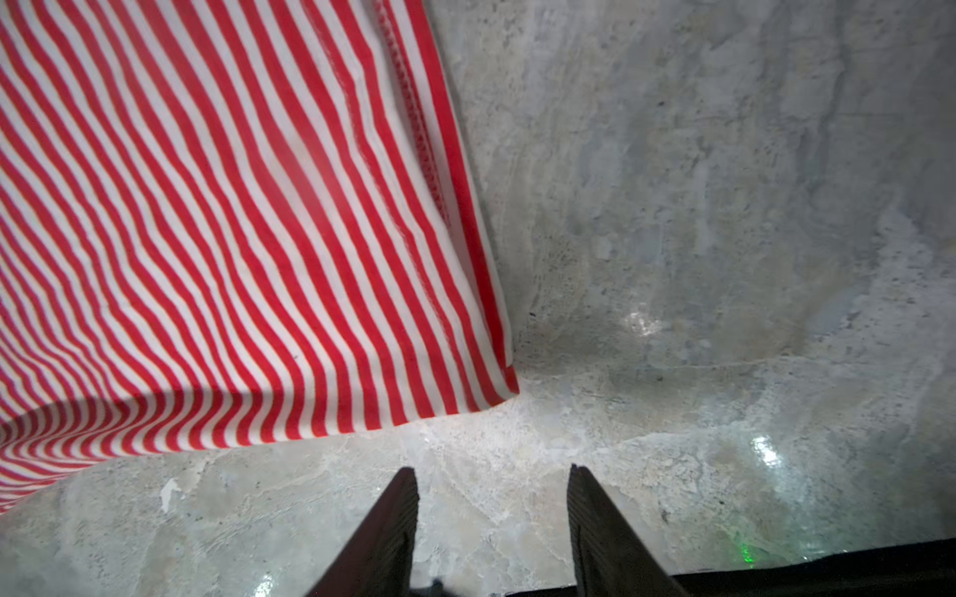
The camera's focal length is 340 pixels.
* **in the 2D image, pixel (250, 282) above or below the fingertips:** above
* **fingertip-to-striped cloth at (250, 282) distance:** 11 cm
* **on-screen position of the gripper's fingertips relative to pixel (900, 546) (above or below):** above
